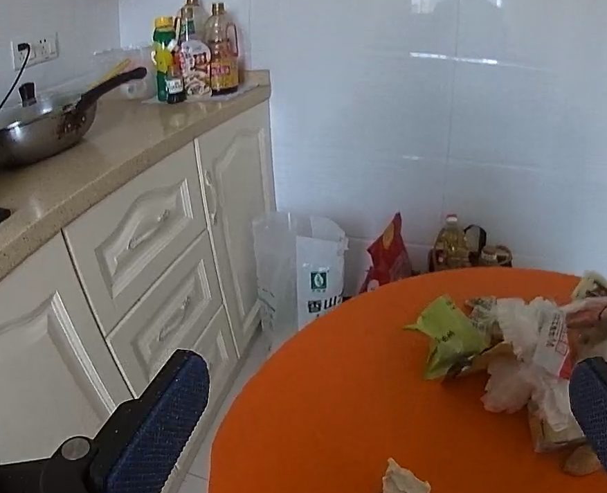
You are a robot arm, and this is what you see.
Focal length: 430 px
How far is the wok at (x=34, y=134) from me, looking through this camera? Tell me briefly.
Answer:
71.9 cm.
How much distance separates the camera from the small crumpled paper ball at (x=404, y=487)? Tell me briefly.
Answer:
Roughly 30.2 cm.
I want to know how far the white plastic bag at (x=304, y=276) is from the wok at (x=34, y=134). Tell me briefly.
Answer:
They're about 79.1 cm apart.
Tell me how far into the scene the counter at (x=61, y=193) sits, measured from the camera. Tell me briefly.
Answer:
It's roughly 62.5 cm from the lens.
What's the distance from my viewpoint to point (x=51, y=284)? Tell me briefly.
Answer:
That's 59.4 cm.
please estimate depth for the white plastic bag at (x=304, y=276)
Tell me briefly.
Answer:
It's about 122.5 cm away.
